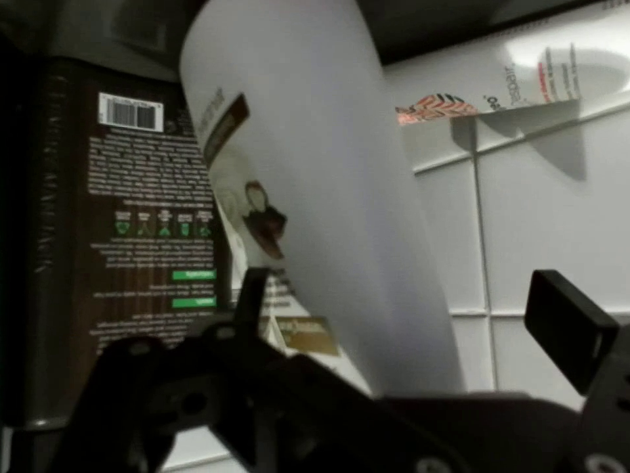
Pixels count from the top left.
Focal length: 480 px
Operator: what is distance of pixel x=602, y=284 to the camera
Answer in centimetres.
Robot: Roughly 17.6 centimetres.
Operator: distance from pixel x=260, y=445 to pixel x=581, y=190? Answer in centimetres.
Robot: Around 15.3 centimetres, point to point.
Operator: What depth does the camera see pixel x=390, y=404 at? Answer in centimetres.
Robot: 9.4 centimetres or so.
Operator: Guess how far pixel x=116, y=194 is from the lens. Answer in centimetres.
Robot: 18.6 centimetres, roughly.
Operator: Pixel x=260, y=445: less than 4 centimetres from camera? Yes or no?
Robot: no
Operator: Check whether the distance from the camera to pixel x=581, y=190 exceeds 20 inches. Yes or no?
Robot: no
